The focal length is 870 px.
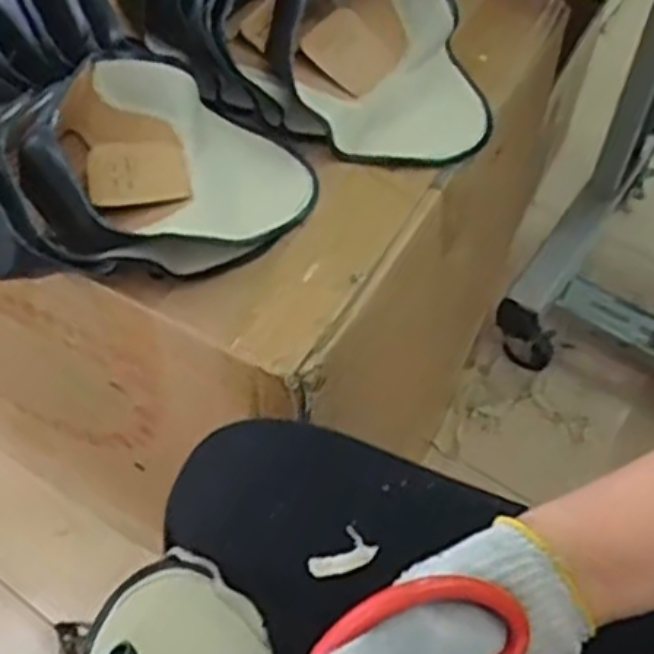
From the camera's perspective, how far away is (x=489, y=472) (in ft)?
4.062

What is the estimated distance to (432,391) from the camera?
4.099 feet

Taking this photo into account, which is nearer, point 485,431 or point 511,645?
point 511,645

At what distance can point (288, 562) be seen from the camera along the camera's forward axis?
1.558 feet

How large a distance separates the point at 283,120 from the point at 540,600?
17.78 inches

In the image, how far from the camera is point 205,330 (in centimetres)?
60.6

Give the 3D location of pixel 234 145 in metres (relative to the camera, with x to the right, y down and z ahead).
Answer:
(-0.074, -0.146, 0.692)

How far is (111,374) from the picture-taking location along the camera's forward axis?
729 millimetres

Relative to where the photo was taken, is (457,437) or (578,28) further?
(578,28)

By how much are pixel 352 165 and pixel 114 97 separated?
19.3 cm

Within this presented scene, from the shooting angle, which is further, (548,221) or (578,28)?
(578,28)

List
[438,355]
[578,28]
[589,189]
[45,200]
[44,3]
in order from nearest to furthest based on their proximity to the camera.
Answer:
[45,200] → [44,3] → [438,355] → [589,189] → [578,28]

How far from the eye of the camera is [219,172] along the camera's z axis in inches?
27.30

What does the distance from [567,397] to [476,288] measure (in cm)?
26.6

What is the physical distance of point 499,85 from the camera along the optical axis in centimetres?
87.5

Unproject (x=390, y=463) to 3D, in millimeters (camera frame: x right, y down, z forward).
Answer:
(37, 80, 517)

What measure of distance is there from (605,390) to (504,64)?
623 millimetres

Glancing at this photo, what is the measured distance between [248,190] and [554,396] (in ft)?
2.500

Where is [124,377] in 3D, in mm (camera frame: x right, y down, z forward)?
(-168, 42, 723)

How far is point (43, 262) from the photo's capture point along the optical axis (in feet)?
1.921

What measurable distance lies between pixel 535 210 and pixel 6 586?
37.00 inches

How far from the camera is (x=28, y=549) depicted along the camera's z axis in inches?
45.01

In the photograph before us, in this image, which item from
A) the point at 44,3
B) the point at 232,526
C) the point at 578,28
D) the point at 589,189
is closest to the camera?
the point at 232,526
